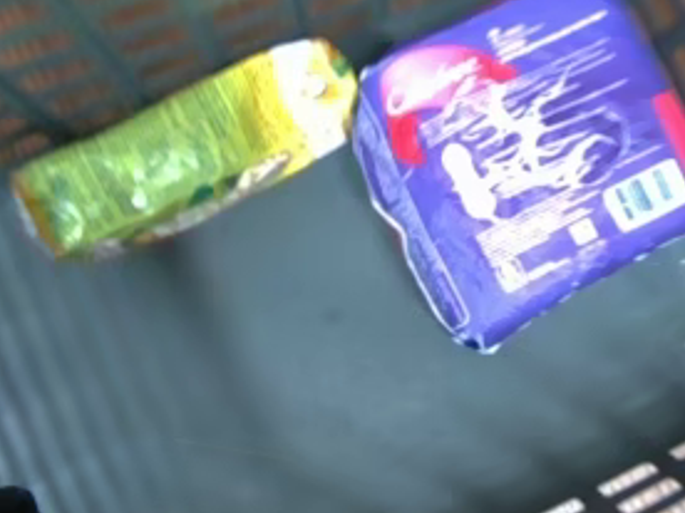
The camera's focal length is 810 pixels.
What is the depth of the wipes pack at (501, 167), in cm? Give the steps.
True size ~ 12.6 cm
Edge pixels: (395, 225), (665, 78)
Size in pixels = sqrt((665 - 395)**2 + (225 - 78)**2) = 307 px
Depth = focal length * true size / size in pixels = 810 * 12.6 / 307 = 33.2 cm
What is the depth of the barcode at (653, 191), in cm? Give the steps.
True size ~ 3.3 cm
Edge pixels: (610, 214), (681, 178)
Size in pixels = sqrt((681 - 610)**2 + (214 - 178)**2) = 80 px
Depth = focal length * true size / size in pixels = 810 * 3.3 / 80 = 33.4 cm
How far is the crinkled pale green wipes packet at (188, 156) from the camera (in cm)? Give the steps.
True size ~ 13.6 cm
Edge pixels: (34, 231), (354, 77)
Size in pixels = sqrt((354 - 34)**2 + (231 - 77)**2) = 355 px
Depth = focal length * true size / size in pixels = 810 * 13.6 / 355 = 31.0 cm
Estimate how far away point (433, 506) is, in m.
0.362
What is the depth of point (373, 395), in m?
0.365
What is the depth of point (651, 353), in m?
0.381
